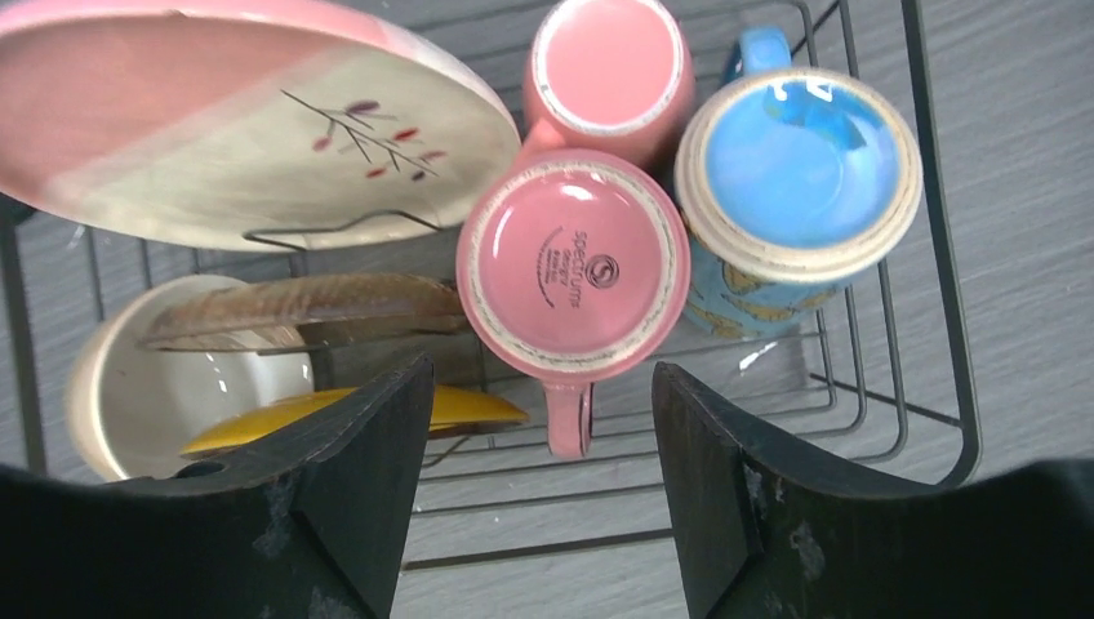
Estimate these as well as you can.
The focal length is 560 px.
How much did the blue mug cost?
The photo can't show that.

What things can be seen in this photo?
A wire rack holds upturned pink and blue mugs, a pink and cream dish, a white cup or bowl, and brown and yellow dishes.

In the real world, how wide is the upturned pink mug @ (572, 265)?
Approx. 8.2 cm.

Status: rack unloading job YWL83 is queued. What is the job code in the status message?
YWL83

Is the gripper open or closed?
The gripper is open.

